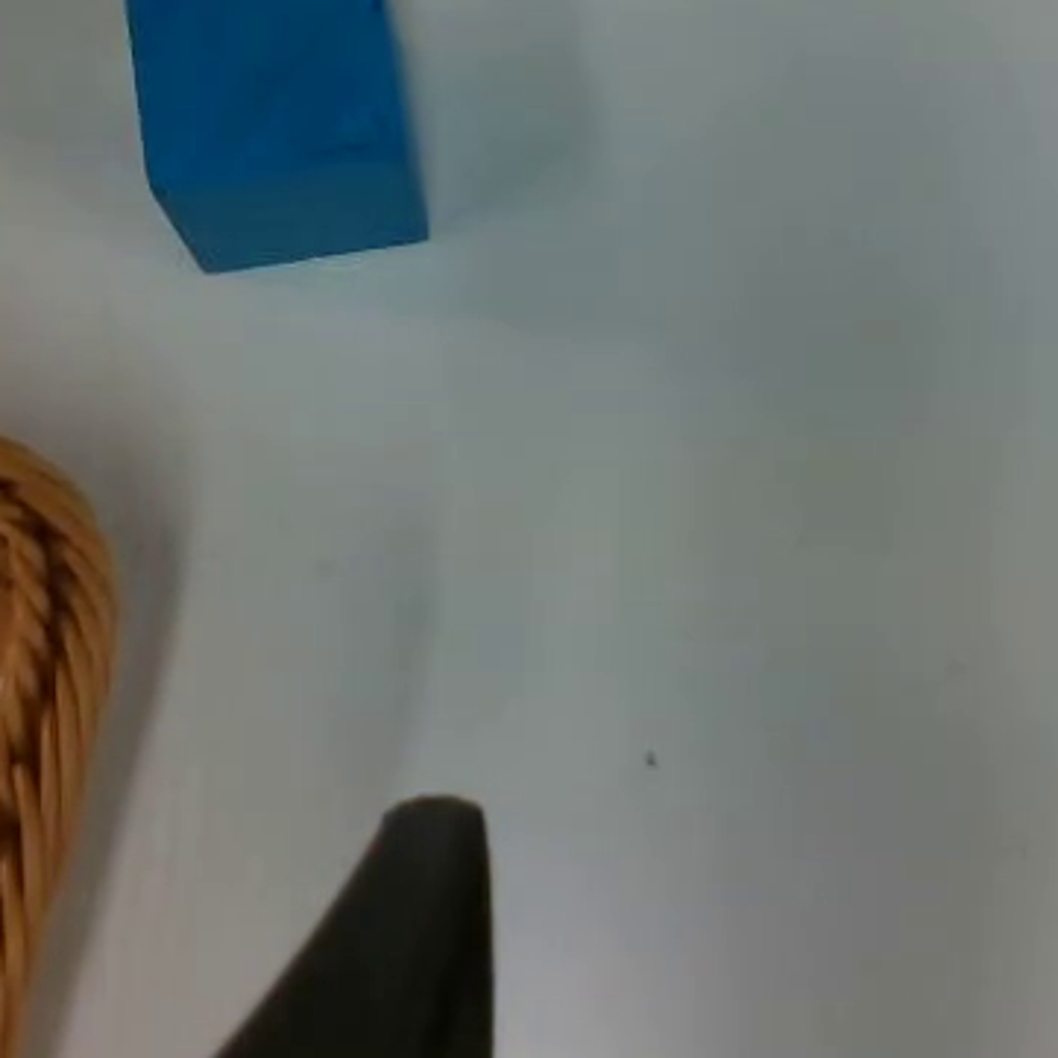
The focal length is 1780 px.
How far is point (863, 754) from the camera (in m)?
0.355
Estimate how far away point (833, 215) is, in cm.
38.4
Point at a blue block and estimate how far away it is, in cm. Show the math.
Pixel: (268, 80)
Edge pixels: (141, 116), (399, 76)
Size in the image = √((399 - 141)² + (116 - 76)²) = 261 px
Physical size ≈ 4.9 cm
Depth = focal length × physical size / size in the image = 1780 × 4.9 / 261 = 33.4 cm
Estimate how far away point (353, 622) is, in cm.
36.4
